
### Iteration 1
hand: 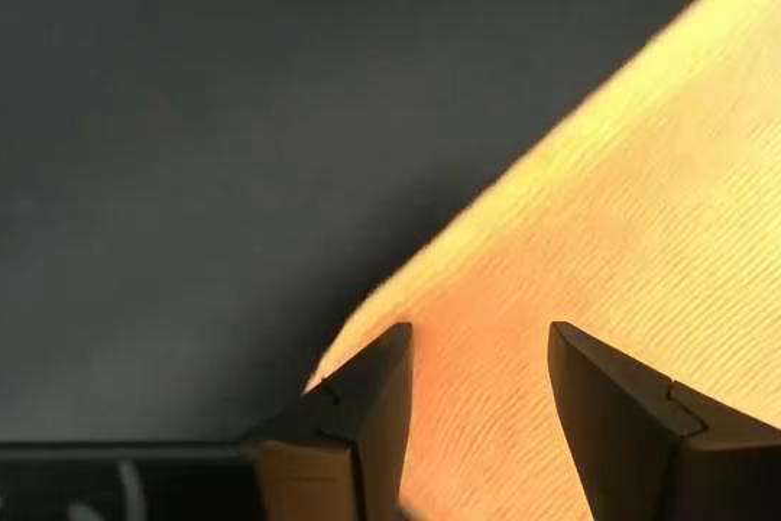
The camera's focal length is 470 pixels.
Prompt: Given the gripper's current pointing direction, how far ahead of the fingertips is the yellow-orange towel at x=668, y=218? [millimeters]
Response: About 26 millimeters, forward only.

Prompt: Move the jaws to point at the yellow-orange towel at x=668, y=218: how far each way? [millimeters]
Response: It needs 51 millimeters right and 25 millimeters up.


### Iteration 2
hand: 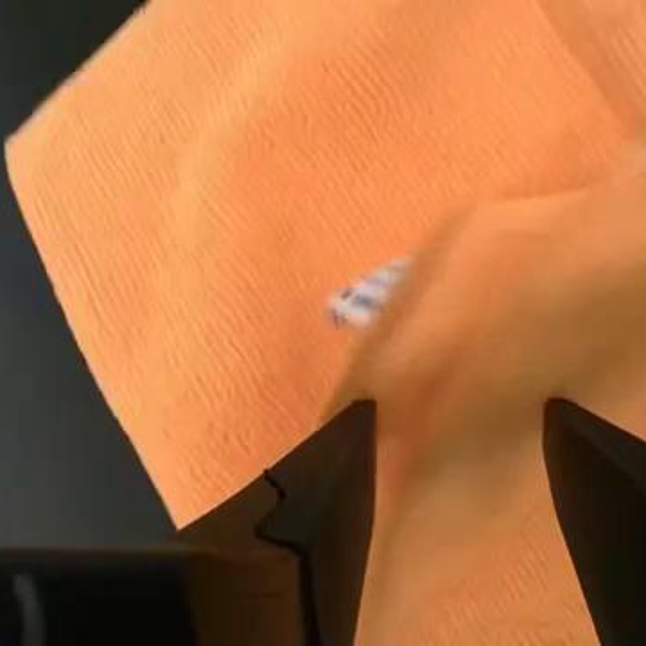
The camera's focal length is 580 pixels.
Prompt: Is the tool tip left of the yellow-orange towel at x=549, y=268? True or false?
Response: True

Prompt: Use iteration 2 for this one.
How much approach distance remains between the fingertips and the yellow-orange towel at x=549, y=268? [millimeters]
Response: The yellow-orange towel at x=549, y=268 is 21 millimeters ahead.

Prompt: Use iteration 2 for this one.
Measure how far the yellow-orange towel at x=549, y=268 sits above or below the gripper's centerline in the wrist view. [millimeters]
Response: Offset is 26 millimeters up.

